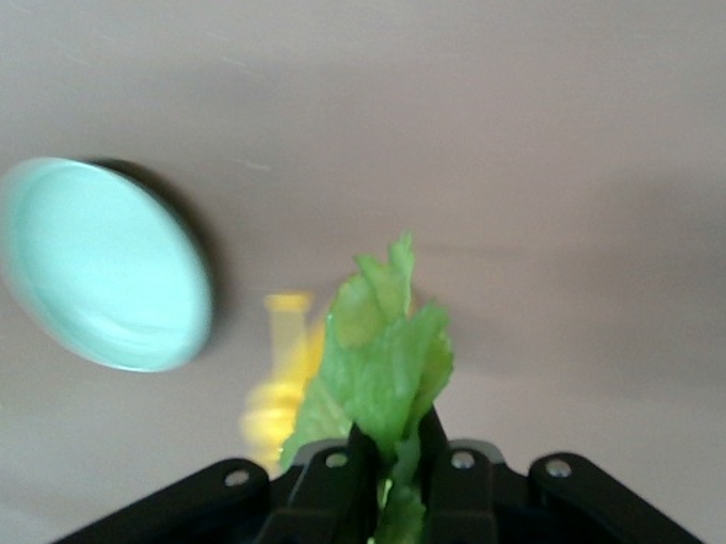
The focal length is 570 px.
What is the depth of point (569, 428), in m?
0.436
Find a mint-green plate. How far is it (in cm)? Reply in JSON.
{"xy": [96, 255], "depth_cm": 49.6}
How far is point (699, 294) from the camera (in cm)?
36.9
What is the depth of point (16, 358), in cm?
59.5
